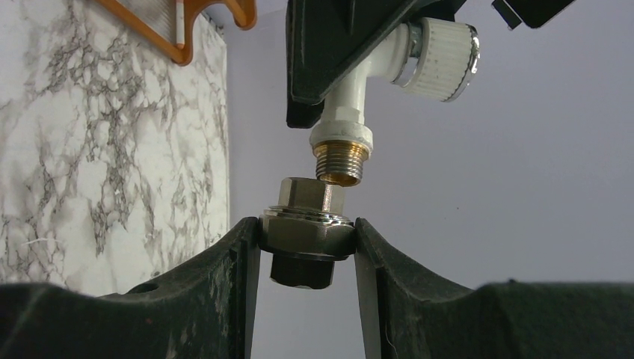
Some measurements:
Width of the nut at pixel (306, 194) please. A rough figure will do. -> Around 12 millimetres across.
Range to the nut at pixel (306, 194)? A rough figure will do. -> Approximately 129 millimetres.
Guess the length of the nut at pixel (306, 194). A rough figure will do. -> Looks like 26 millimetres.
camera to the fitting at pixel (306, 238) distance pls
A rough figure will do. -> 120 millimetres, roughly.
